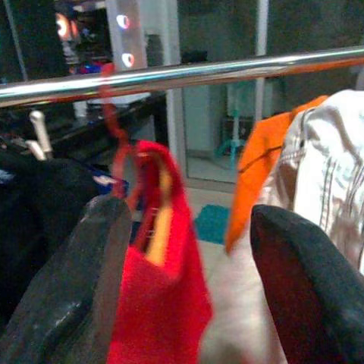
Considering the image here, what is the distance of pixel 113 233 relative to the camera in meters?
0.08

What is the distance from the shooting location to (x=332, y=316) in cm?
6.0

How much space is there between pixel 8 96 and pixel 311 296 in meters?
0.25

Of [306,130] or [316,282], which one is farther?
[306,130]

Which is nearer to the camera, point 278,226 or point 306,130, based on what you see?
point 278,226

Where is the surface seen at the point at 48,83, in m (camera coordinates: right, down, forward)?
(-0.105, -0.078, 0.239)

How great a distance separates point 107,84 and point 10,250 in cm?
16.1

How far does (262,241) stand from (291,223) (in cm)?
1.4

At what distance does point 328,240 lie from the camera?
0.07 metres

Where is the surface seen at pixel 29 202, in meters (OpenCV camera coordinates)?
(-0.142, 0.019, 0.280)

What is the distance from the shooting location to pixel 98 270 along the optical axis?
63mm

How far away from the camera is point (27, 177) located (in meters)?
0.28

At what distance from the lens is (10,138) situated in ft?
2.89

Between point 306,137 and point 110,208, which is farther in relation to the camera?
point 306,137

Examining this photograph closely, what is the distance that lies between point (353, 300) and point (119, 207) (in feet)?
0.20

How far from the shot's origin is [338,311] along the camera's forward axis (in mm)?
60

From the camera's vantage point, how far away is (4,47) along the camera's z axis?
2.670ft

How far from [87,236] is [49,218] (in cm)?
25.4

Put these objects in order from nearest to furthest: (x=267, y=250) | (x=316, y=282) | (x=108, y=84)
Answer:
(x=316, y=282) → (x=267, y=250) → (x=108, y=84)

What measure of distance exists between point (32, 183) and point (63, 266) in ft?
0.82

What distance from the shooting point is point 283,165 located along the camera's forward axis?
29.7cm

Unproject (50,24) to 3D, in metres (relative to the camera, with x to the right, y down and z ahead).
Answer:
(-0.380, -0.457, 0.874)

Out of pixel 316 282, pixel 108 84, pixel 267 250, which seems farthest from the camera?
pixel 108 84
